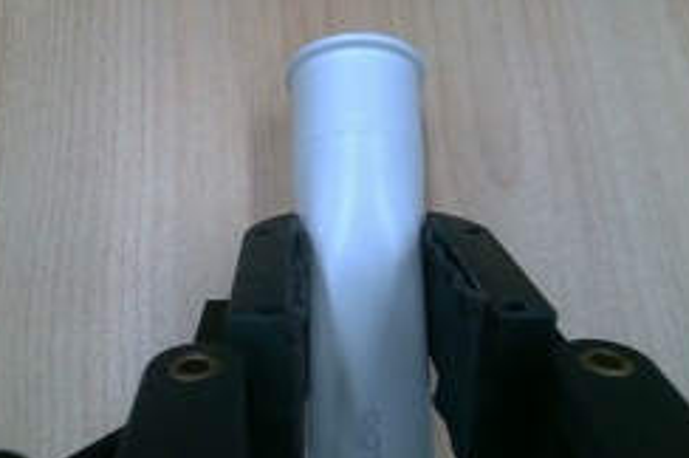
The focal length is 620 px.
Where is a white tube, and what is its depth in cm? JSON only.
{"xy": [354, 74], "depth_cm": 8.6}
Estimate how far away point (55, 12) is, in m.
0.137
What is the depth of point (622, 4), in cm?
14.2
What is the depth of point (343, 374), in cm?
7.8
